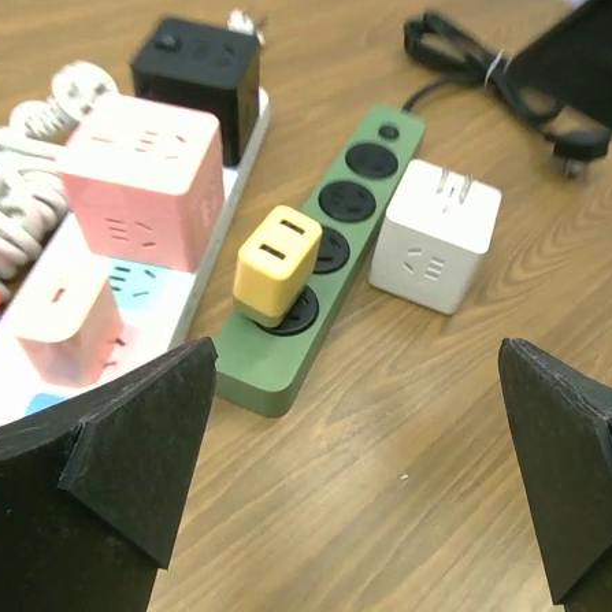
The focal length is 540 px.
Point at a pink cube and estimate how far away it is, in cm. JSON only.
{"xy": [143, 160], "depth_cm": 24.7}
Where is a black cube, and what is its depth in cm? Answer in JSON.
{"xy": [193, 65], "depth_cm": 29.5}
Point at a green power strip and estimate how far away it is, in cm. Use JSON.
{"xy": [263, 364], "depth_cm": 26.5}
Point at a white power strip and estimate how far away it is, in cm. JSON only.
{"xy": [2, 389], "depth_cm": 23.0}
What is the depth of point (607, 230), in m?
0.414
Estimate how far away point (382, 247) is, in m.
0.310
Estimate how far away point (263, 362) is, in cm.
26.6
